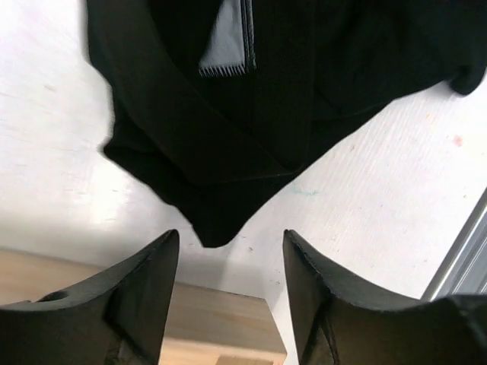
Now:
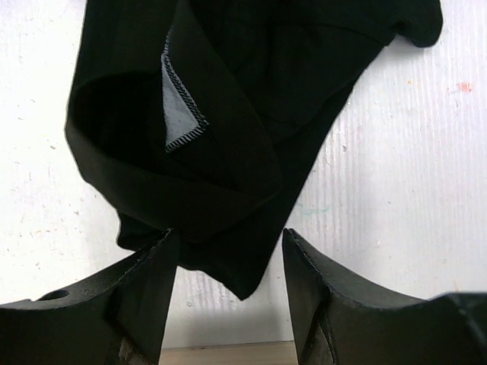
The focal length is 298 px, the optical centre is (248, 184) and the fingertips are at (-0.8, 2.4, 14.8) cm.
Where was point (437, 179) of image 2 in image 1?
[401, 204]
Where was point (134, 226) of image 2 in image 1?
[132, 139]
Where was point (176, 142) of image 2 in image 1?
[216, 70]
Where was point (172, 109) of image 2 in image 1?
[225, 31]
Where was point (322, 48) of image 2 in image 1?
[402, 54]
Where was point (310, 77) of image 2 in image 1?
[377, 76]
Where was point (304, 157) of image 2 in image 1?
[322, 143]
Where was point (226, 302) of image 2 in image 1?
[184, 242]
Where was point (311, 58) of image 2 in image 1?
[388, 58]
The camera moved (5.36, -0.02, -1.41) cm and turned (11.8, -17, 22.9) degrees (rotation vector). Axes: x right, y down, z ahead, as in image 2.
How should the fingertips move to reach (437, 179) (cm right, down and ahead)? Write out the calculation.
In image 1: (401, 204)
Lens distortion: small
Without the rotation = (401, 204) rotated by (-11.8, 17, -22.9) degrees = (547, 180)
Shift in x = 547 − 437 = 110 px
Pixels from centre = 547 − 248 = 299 px
Depth = (focal length × move right − pixels from centre × move ahead) / shift = (298 × 5.36 − 299 × (-1.41)) / 110 = (1597.28 − (-421.59)) / 110 = 2018.87 / 110 = 18.4 cm
Right of the camera ≈ 11.9 cm
Down from the camera ≈ -0.3 cm
Offset = (right, down, depth) − fingertips = (11.9, -0.3, 18.4) − (-0.8, 2.4, 14.8) = (12.7, -2.7, 3.6) cm
Between the fingers? no
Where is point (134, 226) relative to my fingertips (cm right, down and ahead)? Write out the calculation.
In image 1: (132, 139)
Lens distortion: small
Without the rotation = (132, 139) rotated by (-11.8, 17, -22.9) degrees = (228, 229)
Shift in x = 228 − 134 = 94 px
Pixels from centre = 228 − 248 = -20 px
Depth = (focal length × move right − pixels from centre × move ahead) / shift = (298 × 5.36 − (-20) × (-1.41)) / 94 = (1597.28 − 28.2) / 94 = 1569.08 / 94 = 16.7 cm
Right of the camera = (x − centre x) × depth / focal length = (134 − 248) × 16.7 / 298 = -6.4 cm
Down from the camera = (y − centre y) × depth / focal length = (226 − 184) × 16.7 / 298 = 2.4 cm
Offset = (right, down, depth) − fingertips = (-6.4, 2.4, 16.7) − (-0.8, 2.4, 14.8) = (-5.6, 0.0, 1.9) cm
Between the fingers? no
